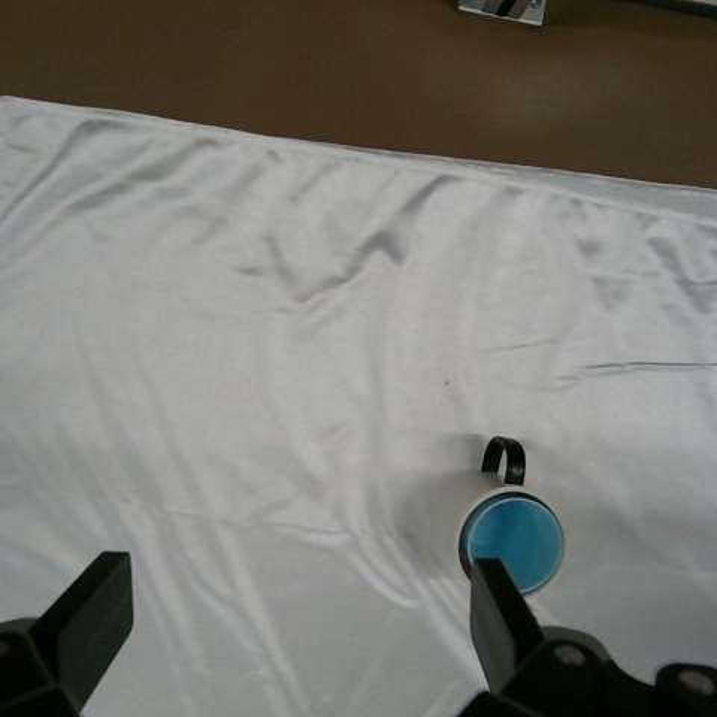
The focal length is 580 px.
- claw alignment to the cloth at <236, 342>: left by 8 cm, up by 5 cm
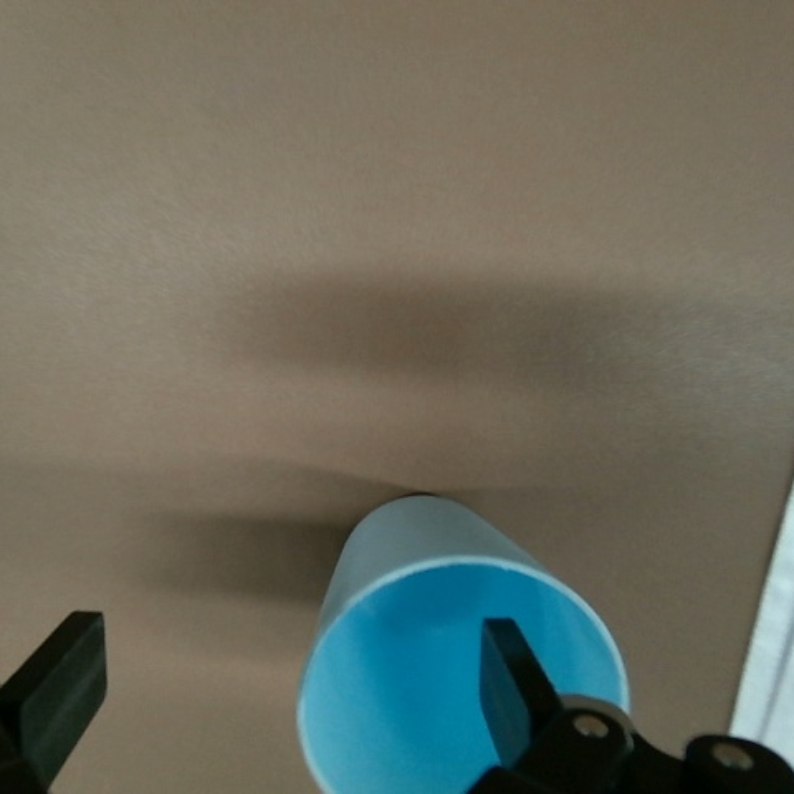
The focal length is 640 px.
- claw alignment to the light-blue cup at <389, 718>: right by 3 cm, down by 3 cm
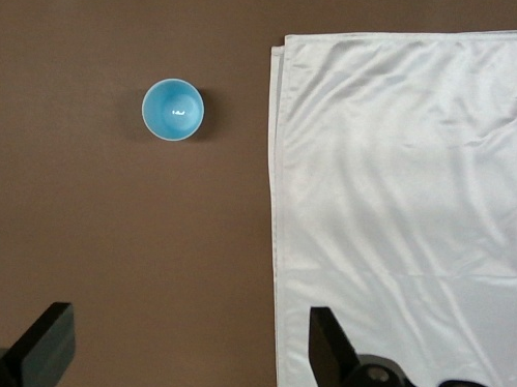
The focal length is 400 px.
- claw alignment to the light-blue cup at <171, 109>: left by 6 cm, up by 12 cm
